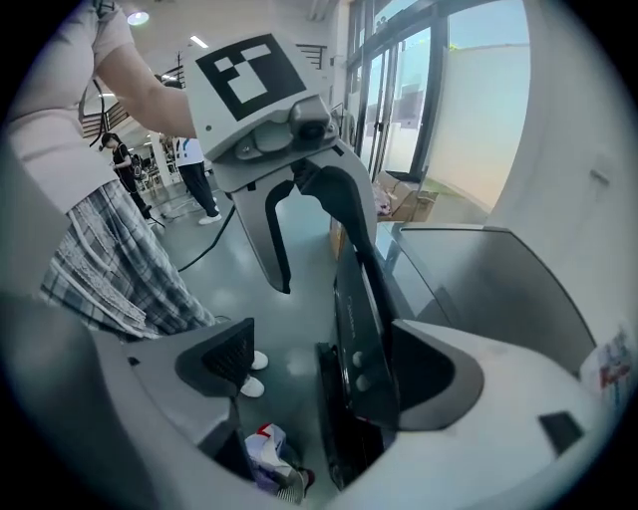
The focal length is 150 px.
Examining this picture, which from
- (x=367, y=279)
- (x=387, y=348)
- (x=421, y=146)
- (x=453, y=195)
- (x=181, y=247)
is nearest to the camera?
(x=387, y=348)

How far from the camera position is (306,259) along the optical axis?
1427 mm

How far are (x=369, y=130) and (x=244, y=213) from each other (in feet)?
9.839

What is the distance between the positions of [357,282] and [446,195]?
157.2 centimetres

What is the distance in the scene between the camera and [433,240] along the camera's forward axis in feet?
0.641

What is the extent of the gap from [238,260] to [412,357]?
163.8 cm

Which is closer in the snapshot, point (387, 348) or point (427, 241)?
point (387, 348)

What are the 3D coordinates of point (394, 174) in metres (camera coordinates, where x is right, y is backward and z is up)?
(0.644, -1.164, 0.654)

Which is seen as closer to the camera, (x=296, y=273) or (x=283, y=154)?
(x=283, y=154)

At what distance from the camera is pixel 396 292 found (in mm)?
126

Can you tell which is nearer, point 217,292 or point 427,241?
point 427,241

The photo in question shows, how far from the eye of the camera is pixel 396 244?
18.3 cm

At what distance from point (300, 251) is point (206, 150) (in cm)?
143.1

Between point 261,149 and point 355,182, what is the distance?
81 mm

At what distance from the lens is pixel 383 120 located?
5.531 ft

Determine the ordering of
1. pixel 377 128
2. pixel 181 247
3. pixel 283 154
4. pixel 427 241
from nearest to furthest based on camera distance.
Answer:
1. pixel 283 154
2. pixel 427 241
3. pixel 181 247
4. pixel 377 128

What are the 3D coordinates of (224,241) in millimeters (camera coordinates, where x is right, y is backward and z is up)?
(-1155, -1644, 96)

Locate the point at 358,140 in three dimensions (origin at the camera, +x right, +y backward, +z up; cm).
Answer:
(72.9, -249.6, 209.5)

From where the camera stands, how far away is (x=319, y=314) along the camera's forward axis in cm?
105.5

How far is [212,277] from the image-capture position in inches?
50.26

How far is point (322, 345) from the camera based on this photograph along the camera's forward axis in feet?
1.329

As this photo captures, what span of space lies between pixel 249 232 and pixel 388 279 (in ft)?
0.424

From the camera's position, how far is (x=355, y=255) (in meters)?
0.149
